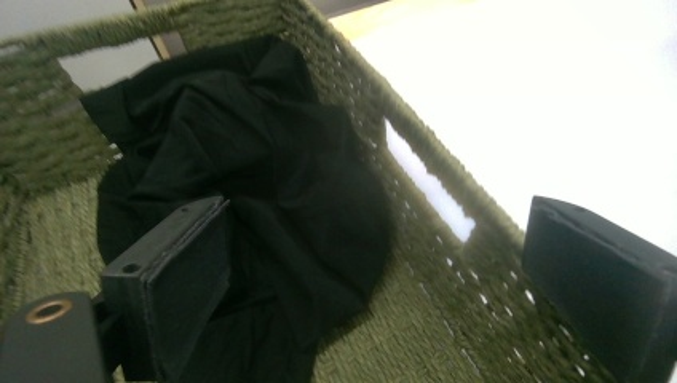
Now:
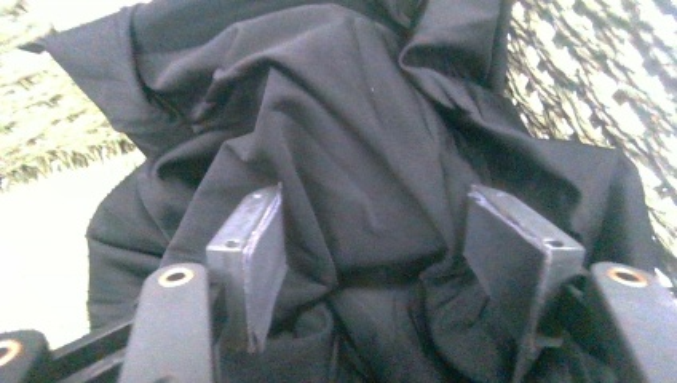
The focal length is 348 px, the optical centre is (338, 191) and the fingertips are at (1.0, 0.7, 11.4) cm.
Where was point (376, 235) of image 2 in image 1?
[238, 150]
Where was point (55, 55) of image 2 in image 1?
[84, 104]
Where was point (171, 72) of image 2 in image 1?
[143, 106]
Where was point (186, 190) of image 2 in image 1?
[148, 161]
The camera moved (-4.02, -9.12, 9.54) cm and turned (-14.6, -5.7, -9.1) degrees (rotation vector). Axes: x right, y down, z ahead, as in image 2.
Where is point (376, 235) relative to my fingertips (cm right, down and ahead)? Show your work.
Same point in image 1: (238, 150)
Lens distortion: small
Corrected for the turn = (238, 150) rotated by (14.6, 5.7, 9.1) degrees = (284, 44)
Parallax in y = 44 - 235 = -191 px
Pixels from centre = 44 - 191 = -147 px
Depth = (focal length · move down - pixels from centre · move ahead) / parallax = (348 · (-9.12) - (-147) · 9.54) / (-191) = (-3173.76 - (-1402.38)) / (-191) = -1771.38 / (-191) = 9.3 cm
Right of the camera = (x - centre x) · depth / focal length = (376 - 338) · 9.3 / 348 = 1.0 cm
Down from the camera = (y - centre y) · depth / focal length = (235 - 191) · 9.3 / 348 = 1.2 cm
From the fingertips = (right, down, depth) - fingertips = (1.0, 1.2, 9.3) - (1.0, 0.7, 11.4) = (0.0, 0.5, -2.1) cm
Between the fingers? yes
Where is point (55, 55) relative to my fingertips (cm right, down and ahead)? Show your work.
Same point in image 1: (84, 104)
Lens distortion: small
Corrected for the turn = (84, 104) rotated by (14.6, 5.7, 9.1) degrees = (133, -29)
Parallax in y = -29 - 55 = -84 px
Pixels from centre = -29 - 191 = -220 px
Depth = (focal length · move down - pixels from centre · move ahead) / parallax = (348 · (-9.12) - (-220) · 9.54) / (-84) = (-3173.76 - (-2098.8)) / (-84) = -1074.96 / (-84) = 12.8 cm
Right of the camera ≈ -10.6 cm
Down from the camera ≈ -5.1 cm
From the fingertips = (right, down, depth) - fingertips = (-10.6, -5.1, 12.8) - (1.0, 0.7, 11.4) = (-11.6, -5.8, 1.4) cm
Between the fingers? no
